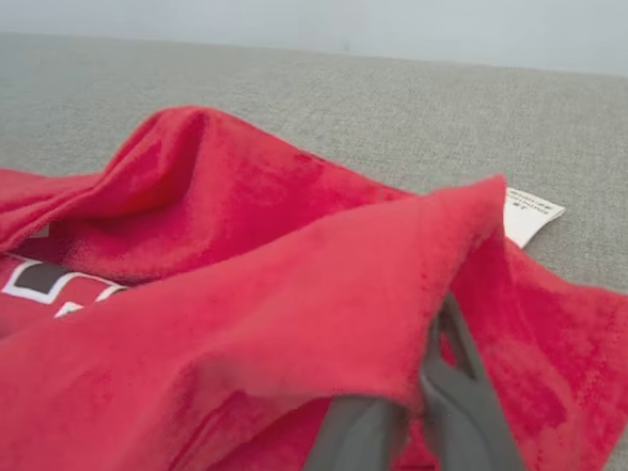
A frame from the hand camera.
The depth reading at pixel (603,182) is 0.19 meters.
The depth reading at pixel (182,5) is 0.52 meters.
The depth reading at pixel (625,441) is 0.12 meters.
